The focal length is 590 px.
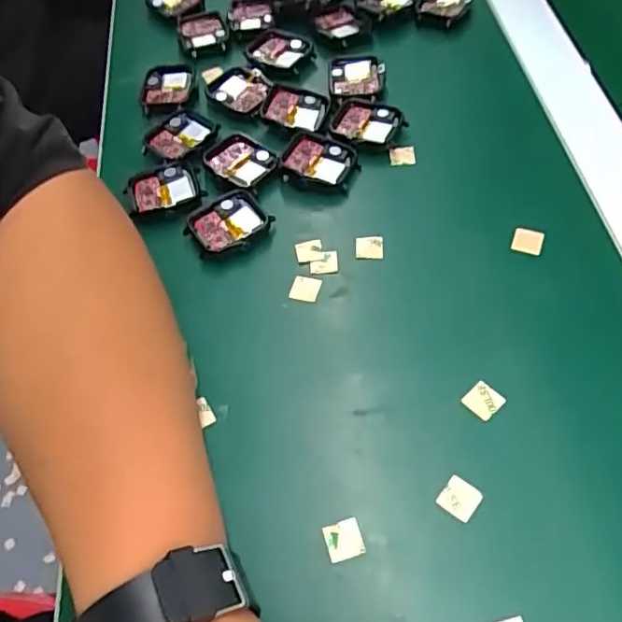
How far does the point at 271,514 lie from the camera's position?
0.267m

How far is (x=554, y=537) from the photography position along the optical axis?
253mm

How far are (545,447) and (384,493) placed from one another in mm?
79

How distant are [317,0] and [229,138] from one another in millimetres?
163

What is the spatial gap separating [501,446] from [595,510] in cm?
4.6

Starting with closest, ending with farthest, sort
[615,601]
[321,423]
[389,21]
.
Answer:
[615,601]
[321,423]
[389,21]

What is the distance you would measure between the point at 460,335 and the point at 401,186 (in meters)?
0.110

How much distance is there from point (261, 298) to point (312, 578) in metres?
0.146

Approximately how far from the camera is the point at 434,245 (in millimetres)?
347

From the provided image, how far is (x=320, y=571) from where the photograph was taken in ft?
0.827

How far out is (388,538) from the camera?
0.256 metres

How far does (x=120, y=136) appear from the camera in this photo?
401mm

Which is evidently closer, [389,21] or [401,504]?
[401,504]

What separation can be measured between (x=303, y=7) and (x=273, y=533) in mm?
383

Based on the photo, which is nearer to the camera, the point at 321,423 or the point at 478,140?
the point at 321,423

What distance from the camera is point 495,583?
244 mm

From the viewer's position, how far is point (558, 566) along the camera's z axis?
246 millimetres

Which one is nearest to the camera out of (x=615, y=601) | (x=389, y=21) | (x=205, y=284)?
(x=615, y=601)

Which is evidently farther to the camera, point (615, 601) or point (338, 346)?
point (338, 346)

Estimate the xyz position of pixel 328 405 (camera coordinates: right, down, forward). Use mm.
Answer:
(8, 47, 292)

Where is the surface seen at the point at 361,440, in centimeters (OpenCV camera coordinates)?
(2.4, 6.1, 28.1)

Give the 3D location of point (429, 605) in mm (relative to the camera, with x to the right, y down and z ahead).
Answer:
(48, 120, 241)

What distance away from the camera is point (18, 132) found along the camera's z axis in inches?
10.60
